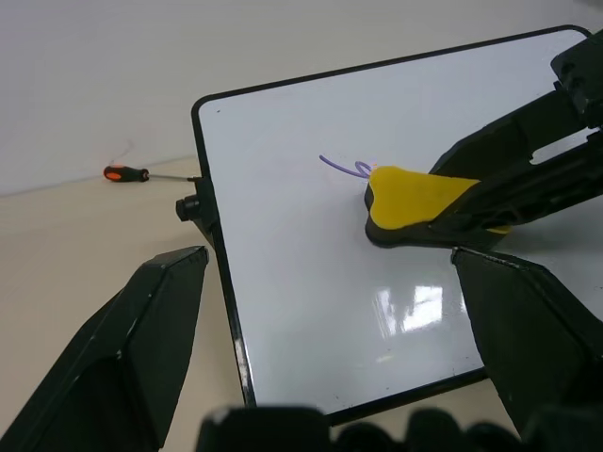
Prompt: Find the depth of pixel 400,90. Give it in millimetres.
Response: 236mm

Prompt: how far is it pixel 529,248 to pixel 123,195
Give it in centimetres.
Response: 35.9cm

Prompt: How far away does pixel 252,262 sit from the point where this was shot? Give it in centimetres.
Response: 18.7cm

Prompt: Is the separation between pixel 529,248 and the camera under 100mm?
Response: No

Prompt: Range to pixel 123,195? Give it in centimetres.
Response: 38.1cm

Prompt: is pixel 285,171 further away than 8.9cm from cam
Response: Yes

